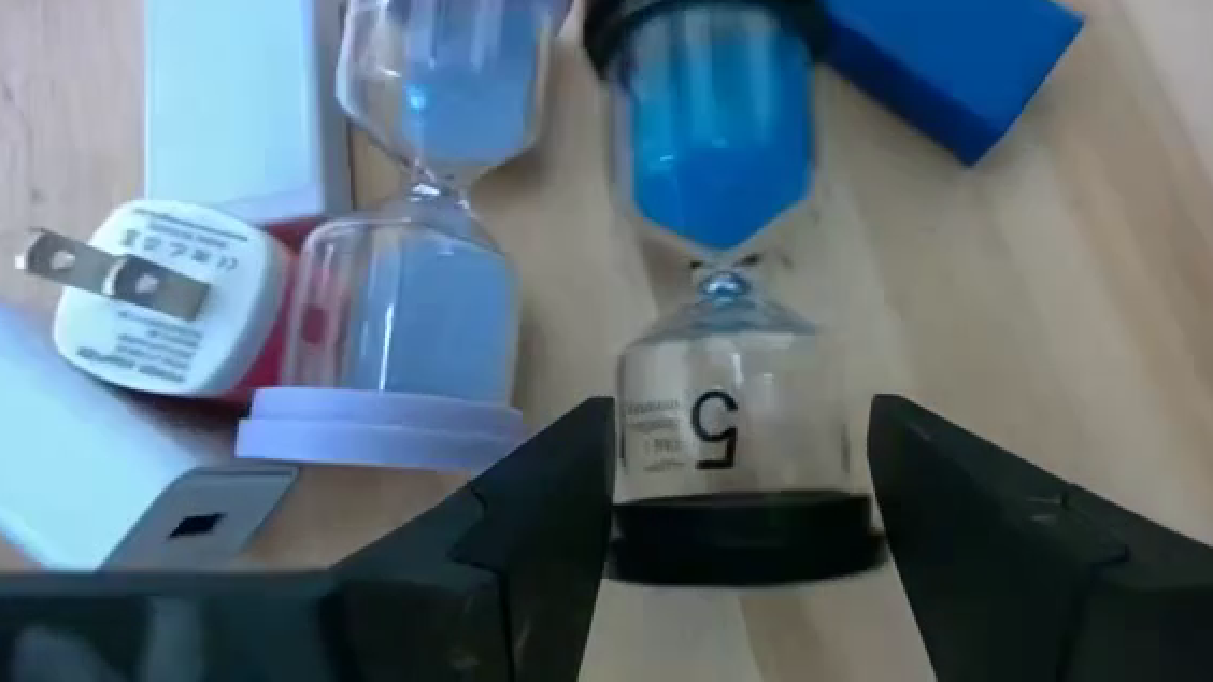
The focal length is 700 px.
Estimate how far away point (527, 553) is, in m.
0.06
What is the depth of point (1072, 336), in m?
0.14
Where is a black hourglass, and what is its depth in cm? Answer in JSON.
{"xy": [721, 295], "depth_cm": 11.3}
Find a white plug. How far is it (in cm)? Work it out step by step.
Position in the image: (151, 306)
Opposite edges: (64, 285), (282, 311)
Apparent span = √((282 − 64)² + (311 − 285)²) = 220 px
Real span ≈ 3.2 cm
Distance from the camera = focal length × real span / apparent span = 700 × 3.2 / 220 = 10.2 cm
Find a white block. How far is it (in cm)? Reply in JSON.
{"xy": [244, 80], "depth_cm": 13.3}
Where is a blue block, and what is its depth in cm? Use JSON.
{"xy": [925, 24], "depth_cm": 14.0}
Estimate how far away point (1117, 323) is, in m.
0.14
